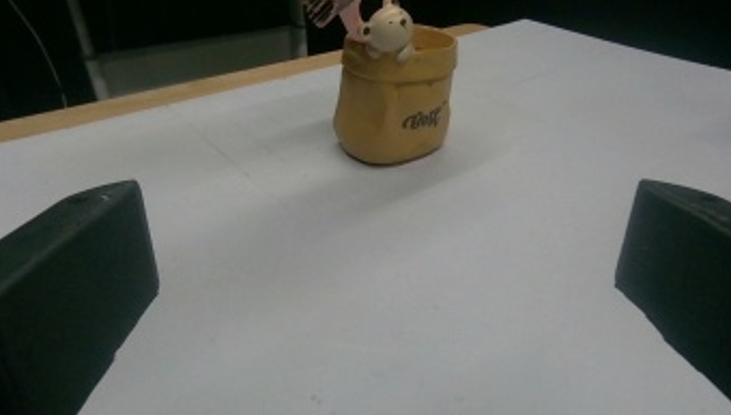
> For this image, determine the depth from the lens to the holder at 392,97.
302 mm
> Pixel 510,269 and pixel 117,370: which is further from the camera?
pixel 510,269
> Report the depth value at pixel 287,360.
193 mm
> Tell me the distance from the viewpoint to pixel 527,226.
275 mm
